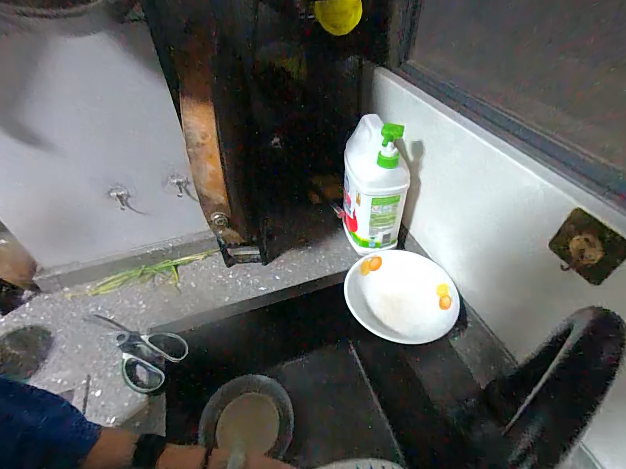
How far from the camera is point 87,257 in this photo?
0.575 metres

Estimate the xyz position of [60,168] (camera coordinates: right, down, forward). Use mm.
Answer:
(-379, -99, 485)

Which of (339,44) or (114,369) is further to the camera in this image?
(114,369)

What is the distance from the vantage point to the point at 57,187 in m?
0.499

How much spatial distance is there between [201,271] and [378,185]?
0.369 metres

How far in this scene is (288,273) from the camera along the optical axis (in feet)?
2.010

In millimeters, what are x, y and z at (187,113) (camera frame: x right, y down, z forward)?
(-148, -144, 383)

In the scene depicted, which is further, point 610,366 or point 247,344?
point 247,344

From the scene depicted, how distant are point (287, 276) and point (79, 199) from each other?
36.6 cm

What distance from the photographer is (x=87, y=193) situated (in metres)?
0.518

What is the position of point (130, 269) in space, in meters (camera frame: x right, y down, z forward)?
(-0.350, 0.067, 0.620)

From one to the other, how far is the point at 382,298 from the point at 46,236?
0.571 meters

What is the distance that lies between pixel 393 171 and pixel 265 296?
30.7cm

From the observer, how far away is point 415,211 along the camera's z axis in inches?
23.15

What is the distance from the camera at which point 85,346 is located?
518 millimetres

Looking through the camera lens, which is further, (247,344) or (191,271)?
(191,271)

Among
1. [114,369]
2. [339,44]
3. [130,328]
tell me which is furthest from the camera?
[130,328]

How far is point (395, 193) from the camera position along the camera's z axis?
0.514 metres

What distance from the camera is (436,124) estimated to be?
468 millimetres

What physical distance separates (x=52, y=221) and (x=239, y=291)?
1.051 feet

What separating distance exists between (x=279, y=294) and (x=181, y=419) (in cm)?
23.3

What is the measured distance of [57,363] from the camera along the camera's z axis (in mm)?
504

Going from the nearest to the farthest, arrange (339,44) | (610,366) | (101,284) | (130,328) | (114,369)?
(610,366)
(339,44)
(114,369)
(130,328)
(101,284)
